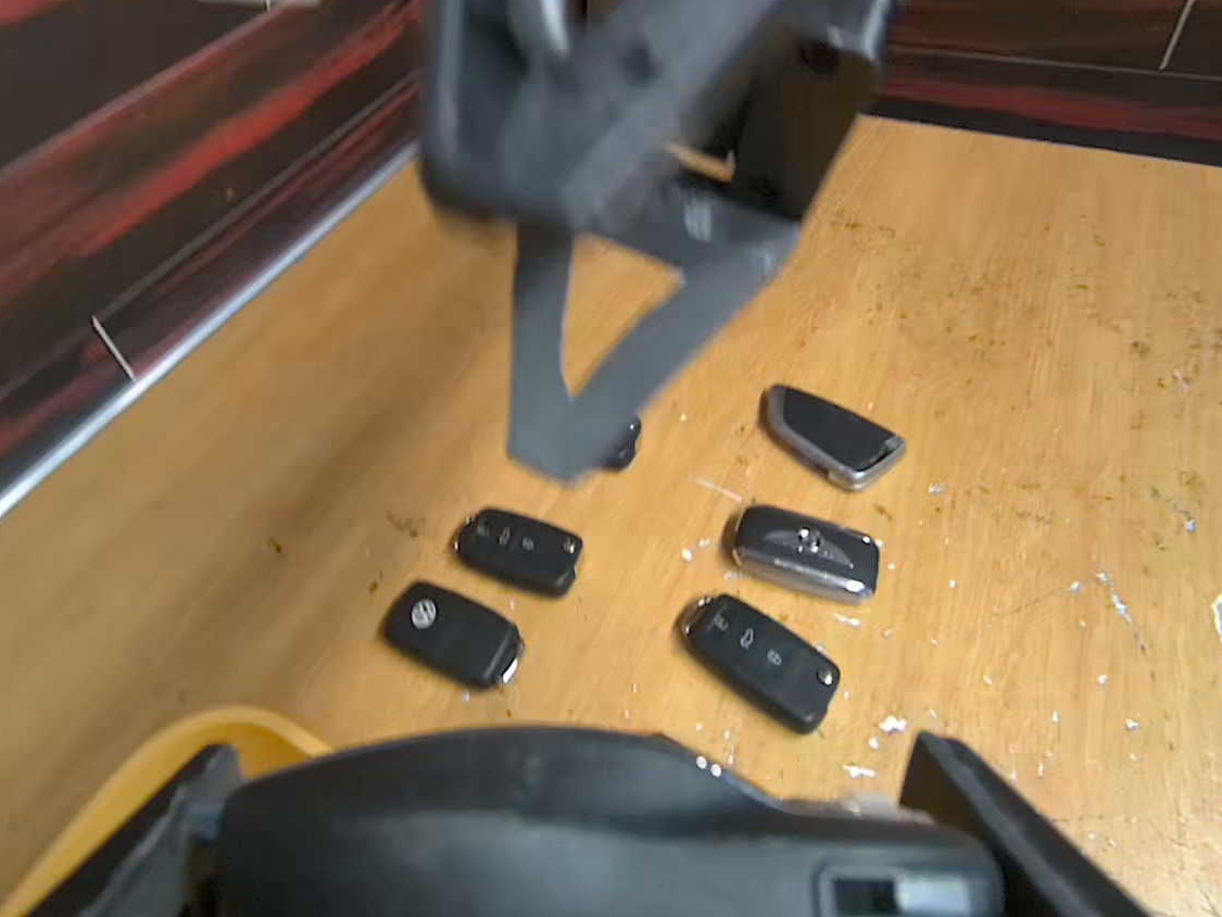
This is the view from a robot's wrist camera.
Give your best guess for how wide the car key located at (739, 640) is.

Best guess: 3.4 centimeters.

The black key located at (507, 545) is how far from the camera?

37.7 centimeters, roughly.

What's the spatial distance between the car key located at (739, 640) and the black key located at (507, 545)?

About 12.1 centimeters apart.

